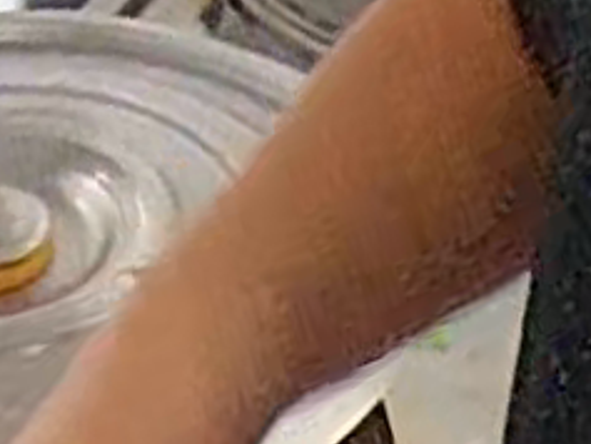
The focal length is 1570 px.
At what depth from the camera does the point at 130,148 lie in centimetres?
80.2

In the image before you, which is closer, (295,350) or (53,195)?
(295,350)

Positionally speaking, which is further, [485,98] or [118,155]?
[118,155]

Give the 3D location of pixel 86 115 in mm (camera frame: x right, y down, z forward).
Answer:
(-111, -56, 829)

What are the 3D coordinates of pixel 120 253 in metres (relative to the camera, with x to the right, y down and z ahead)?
(-0.082, 0.015, 0.732)

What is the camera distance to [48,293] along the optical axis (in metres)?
0.720

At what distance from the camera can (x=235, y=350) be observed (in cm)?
42.3

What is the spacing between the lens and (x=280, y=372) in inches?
16.67

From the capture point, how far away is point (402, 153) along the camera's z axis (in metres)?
0.432

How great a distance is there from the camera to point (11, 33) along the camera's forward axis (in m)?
0.893

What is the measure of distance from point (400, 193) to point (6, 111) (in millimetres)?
451

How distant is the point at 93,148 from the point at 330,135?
378 mm

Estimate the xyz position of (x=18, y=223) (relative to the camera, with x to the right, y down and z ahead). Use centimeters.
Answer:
(-13.4, 0.1, 75.7)

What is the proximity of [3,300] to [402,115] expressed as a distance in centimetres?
32.9

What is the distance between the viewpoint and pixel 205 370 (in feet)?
1.385

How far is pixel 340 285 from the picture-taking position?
0.429 metres

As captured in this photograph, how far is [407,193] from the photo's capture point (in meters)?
0.428

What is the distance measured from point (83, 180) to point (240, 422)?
1.236 ft

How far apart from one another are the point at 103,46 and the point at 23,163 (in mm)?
114

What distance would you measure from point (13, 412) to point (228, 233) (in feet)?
0.789
